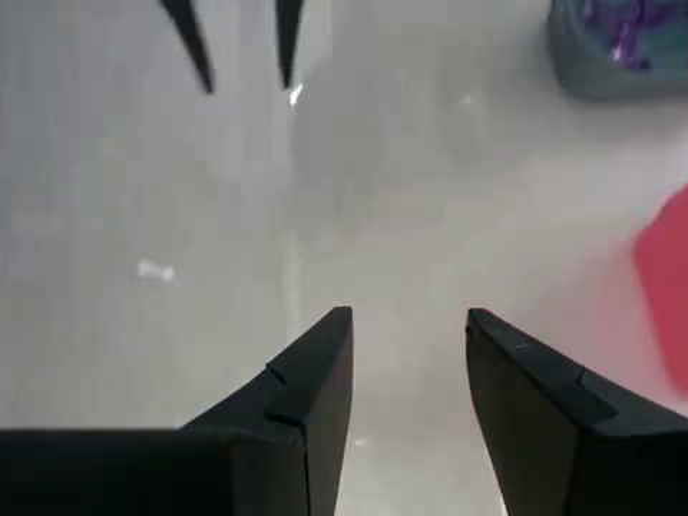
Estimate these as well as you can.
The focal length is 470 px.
The blue-grey bin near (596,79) — how much sideways and how much up or down to line up? A rough figure will do.
right: 13 centimeters, then up: 6 centimeters
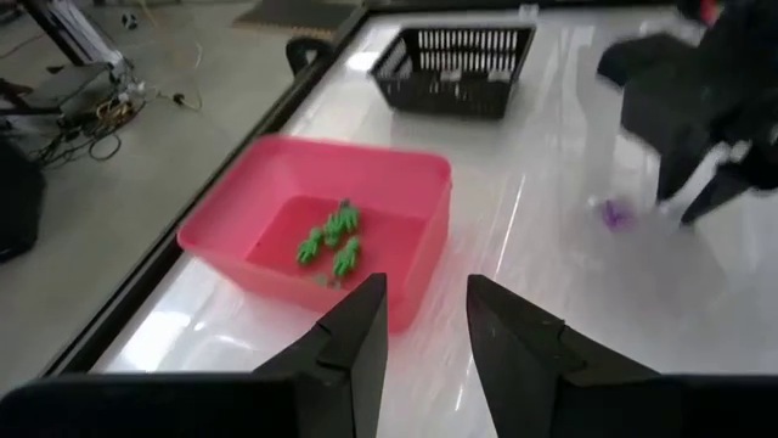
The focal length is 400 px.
The black basket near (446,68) — how much sideways and how much up or down to line up? A rough figure will do.
right: 5 centimeters, then up: 7 centimeters
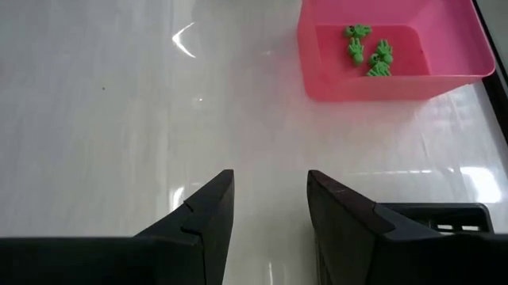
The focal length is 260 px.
The pink bin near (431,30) — how much sideways and how much up or down to line up? A rough figure will do.
right: 21 centimeters, then up: 8 centimeters
